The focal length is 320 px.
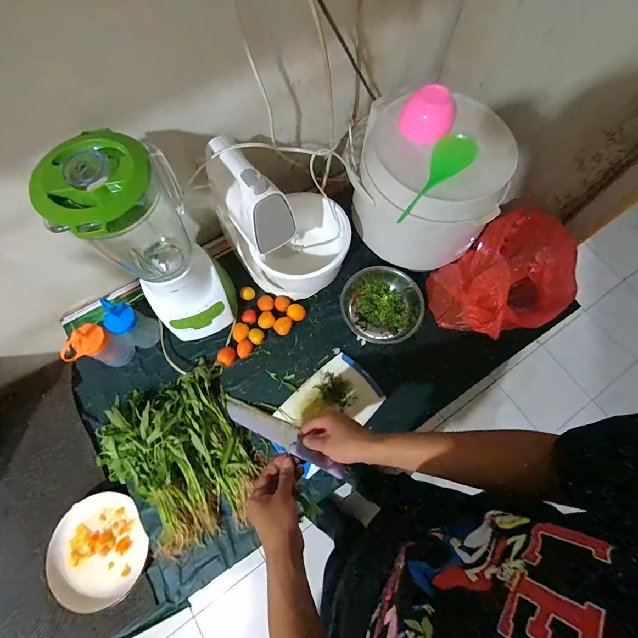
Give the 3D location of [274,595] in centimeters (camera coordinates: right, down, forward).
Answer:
(-5.2, 32.9, 38.4)

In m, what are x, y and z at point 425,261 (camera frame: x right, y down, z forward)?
(0.236, -0.127, 0.716)

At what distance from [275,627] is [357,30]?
934 millimetres

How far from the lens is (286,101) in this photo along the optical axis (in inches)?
25.18

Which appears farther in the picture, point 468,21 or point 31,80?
point 468,21

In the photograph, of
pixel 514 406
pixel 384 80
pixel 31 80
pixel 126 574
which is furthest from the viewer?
pixel 514 406

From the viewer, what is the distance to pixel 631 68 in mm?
547

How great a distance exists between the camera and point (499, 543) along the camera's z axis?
0.289 m

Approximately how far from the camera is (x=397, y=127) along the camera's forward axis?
2.037ft

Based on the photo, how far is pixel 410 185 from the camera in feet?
1.858

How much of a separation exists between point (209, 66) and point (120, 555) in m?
0.945

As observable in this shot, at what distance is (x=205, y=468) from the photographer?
2.066 feet

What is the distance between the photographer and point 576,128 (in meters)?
0.700

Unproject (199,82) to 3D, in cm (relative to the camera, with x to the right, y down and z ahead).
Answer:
(-22.1, -43.8, 59.8)

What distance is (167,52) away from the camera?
56.3cm

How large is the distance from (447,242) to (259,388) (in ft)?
1.640

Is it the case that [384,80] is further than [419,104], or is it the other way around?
[384,80]

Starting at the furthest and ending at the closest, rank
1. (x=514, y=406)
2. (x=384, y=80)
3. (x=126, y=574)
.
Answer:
(x=514, y=406) > (x=384, y=80) > (x=126, y=574)

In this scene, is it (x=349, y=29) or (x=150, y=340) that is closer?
(x=349, y=29)

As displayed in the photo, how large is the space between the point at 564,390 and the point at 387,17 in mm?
1619

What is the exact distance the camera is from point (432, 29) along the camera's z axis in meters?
0.707

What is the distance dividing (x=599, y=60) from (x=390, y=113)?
14.92 inches

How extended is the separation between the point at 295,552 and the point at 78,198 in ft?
1.722
